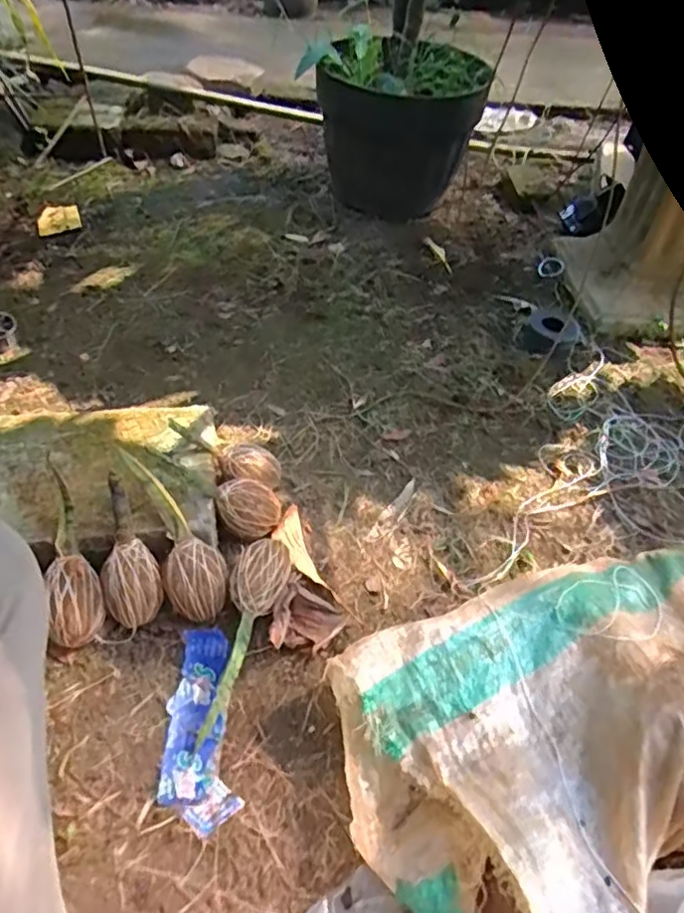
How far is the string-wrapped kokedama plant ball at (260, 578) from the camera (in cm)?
67.6
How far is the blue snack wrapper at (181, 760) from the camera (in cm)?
58.6
